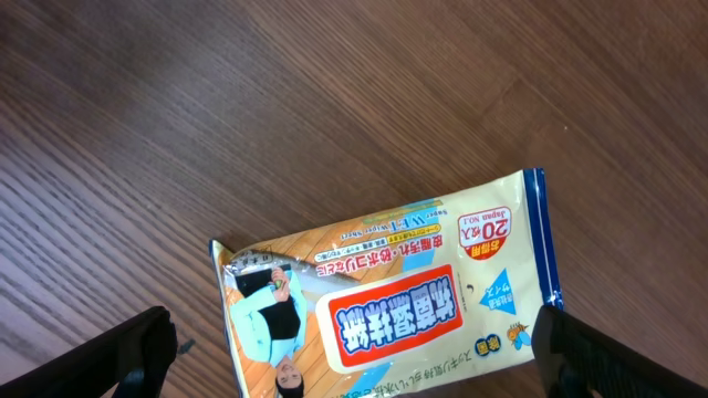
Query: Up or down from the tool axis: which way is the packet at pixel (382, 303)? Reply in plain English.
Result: For pointing at the packet at pixel (382, 303), the required vertical shift in the gripper's frame is down.
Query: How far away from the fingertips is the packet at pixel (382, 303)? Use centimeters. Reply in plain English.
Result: Straight-line range from the fingertips to the packet at pixel (382, 303): 12.3cm.
